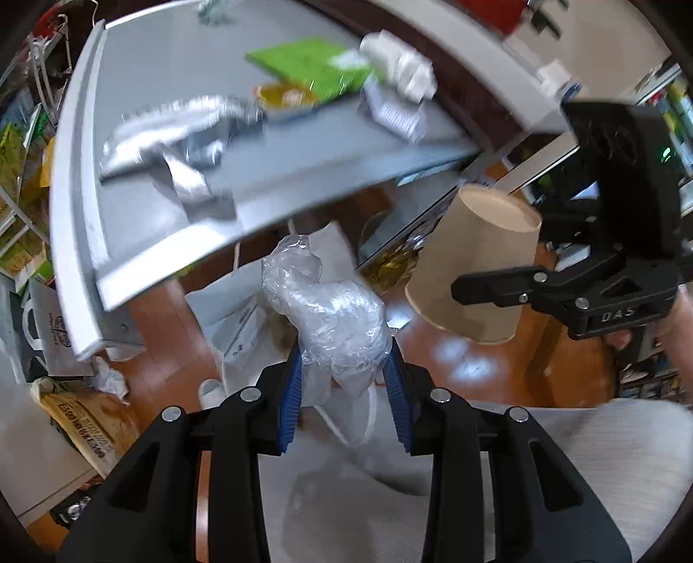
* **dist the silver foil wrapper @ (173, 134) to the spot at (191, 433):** 0.16 metres
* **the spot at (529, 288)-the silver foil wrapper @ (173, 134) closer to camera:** The spot at (529, 288)
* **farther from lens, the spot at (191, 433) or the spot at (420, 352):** The spot at (420, 352)
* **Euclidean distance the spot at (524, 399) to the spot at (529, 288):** 1.52 metres
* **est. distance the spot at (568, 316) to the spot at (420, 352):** 0.95 metres
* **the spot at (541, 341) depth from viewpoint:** 1.26 metres
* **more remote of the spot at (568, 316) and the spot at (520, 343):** The spot at (520, 343)
